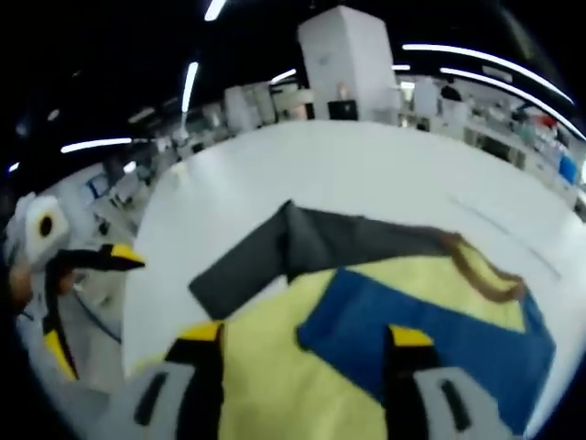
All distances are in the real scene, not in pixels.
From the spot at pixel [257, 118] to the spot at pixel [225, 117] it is 98 centimetres.
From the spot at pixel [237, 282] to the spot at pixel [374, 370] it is 17 centimetres.
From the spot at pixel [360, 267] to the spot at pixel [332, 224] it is 8 centimetres.
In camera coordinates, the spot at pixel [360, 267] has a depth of 20 centimetres.
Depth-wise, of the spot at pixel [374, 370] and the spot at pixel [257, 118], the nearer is the spot at pixel [374, 370].
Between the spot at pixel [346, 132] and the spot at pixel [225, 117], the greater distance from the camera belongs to the spot at pixel [225, 117].
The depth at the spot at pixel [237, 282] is 21 centimetres.
